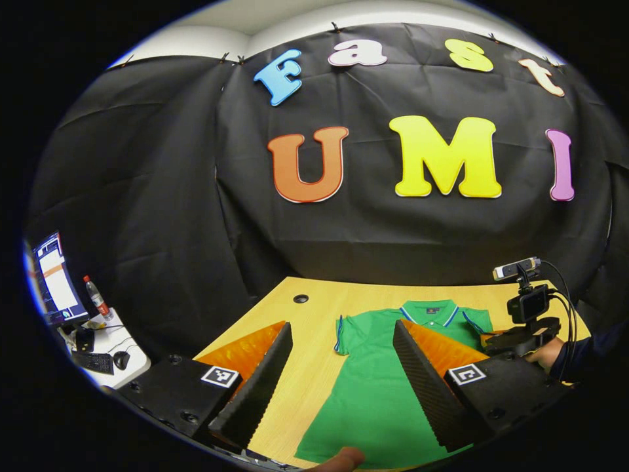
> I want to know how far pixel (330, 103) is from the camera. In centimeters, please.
Approximately 62 centimetres.
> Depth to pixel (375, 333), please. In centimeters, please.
45 centimetres or so.
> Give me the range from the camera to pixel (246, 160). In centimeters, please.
Around 76 centimetres.
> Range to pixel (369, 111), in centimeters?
Pixel (369, 111) sits about 57 centimetres away.
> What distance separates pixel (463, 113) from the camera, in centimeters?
I'd estimate 43 centimetres.
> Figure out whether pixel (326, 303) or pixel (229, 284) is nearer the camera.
That's pixel (326, 303).
